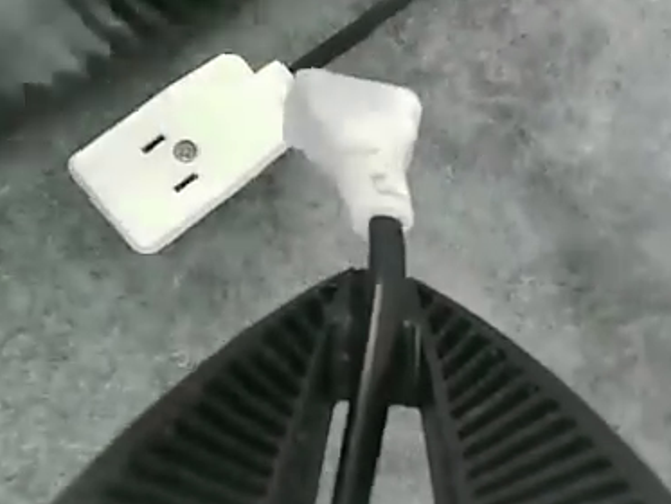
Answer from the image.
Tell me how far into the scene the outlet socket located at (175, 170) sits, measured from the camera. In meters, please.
Close to 0.195 meters.

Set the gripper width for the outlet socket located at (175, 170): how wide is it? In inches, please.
It measures about 1.2 inches.

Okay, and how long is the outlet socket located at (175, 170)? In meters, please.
0.056 meters or so.

